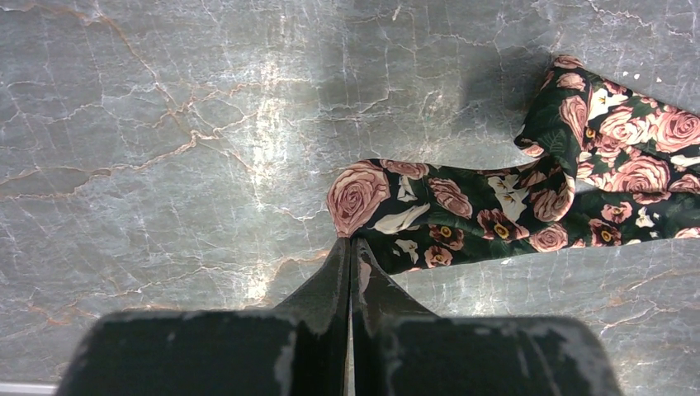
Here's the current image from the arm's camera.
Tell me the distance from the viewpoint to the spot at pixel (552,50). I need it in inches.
Its depth is about 7.2 inches.

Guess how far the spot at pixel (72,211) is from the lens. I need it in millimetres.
It's about 207 millimetres away.

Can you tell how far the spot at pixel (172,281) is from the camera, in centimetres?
Close to 23.6 centimetres.

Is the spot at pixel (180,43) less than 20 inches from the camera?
yes

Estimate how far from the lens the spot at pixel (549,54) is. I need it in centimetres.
It's roughly 18.2 centimetres from the lens.

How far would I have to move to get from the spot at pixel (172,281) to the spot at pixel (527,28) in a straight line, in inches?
I get 10.1 inches.

